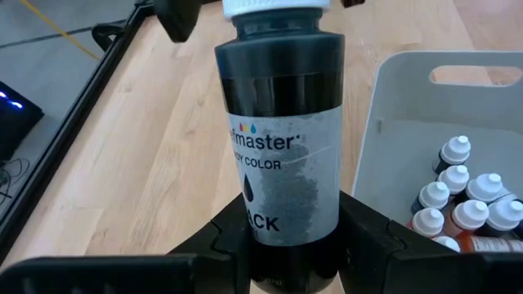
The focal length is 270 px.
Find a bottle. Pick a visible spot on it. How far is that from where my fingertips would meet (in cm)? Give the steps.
Where the fingertips would meet: at (288, 195), depth ~ 11.0 cm
Bottle: at (280, 62), depth ~ 5.8 cm
Ahead = object depth - fingertip depth = 5.8 - 11.0 = -5.2 cm
Right of the fingertips ~ -0.6 cm
Down from the fingertips ~ -3.8 cm
Straight-line distance = sqrt(ahead**2 + right**2 + down**2) = sqrt((-5.2)**2 + (-0.6)**2 + (-3.8)**2) = 6.5 cm
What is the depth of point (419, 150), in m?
0.245
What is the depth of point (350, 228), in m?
0.078
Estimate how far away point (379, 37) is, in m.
0.339
